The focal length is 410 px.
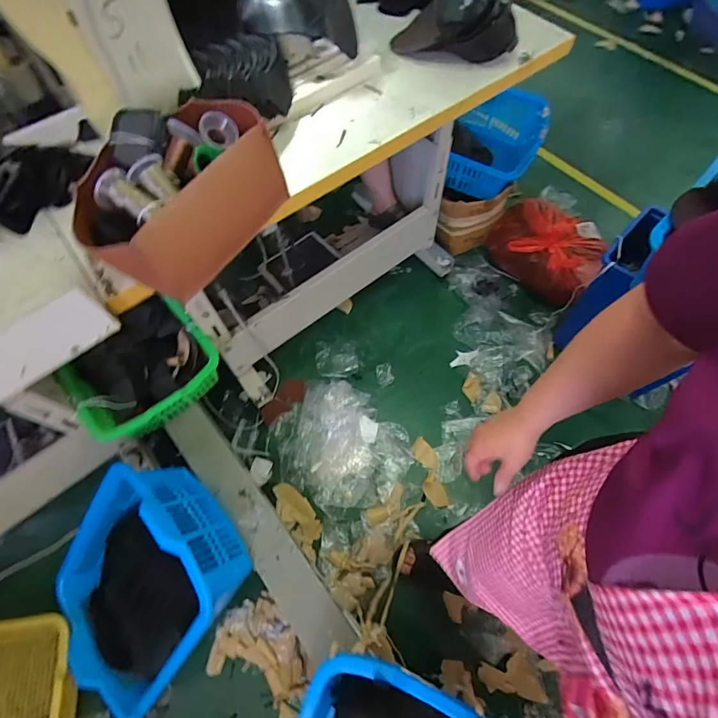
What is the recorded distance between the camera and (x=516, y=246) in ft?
4.40

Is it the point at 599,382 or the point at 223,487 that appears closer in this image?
the point at 599,382

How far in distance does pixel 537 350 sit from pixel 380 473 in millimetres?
651

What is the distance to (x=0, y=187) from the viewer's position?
73.4cm

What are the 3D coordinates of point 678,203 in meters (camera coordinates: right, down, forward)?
(0.660, -0.321, 0.855)

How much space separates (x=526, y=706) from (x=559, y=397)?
0.98 metres

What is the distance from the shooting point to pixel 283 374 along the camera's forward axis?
4.567 feet

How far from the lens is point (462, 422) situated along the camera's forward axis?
1.31 meters

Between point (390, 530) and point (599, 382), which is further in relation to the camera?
point (390, 530)

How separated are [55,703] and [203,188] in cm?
116.5

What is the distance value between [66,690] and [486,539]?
3.339 feet

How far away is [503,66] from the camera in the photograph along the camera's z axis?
89.8 cm

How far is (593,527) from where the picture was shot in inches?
10.88

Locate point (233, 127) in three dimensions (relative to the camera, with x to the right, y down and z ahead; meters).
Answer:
(-0.212, -0.394, 0.702)

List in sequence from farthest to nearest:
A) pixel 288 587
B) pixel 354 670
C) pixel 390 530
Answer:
1. pixel 390 530
2. pixel 288 587
3. pixel 354 670

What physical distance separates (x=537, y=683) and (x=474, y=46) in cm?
147.8

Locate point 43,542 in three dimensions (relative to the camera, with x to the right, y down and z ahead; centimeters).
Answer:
(-91.6, 53.2, 120.0)

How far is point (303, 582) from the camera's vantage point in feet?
3.07

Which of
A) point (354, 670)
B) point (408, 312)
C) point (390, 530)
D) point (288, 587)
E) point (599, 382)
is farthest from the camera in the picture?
point (408, 312)

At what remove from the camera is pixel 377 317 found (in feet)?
4.83

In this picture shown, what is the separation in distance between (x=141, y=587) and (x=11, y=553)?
0.51 m

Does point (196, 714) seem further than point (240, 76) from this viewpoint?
Yes

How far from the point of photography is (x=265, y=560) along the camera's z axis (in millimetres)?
941
